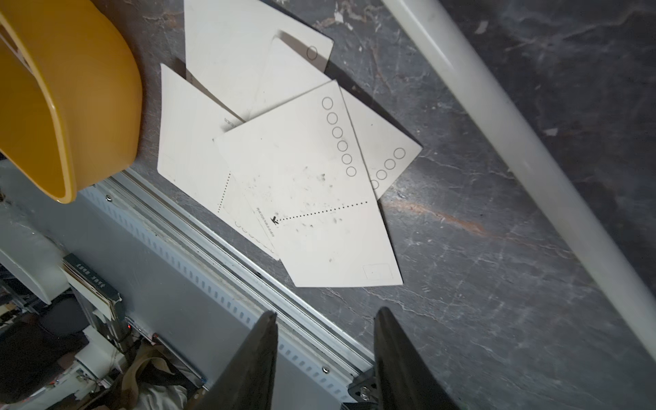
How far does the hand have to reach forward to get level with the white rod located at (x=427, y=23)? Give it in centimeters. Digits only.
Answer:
4.1
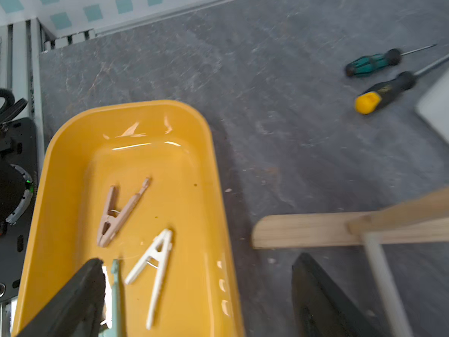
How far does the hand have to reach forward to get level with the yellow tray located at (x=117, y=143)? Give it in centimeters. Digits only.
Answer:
21.3
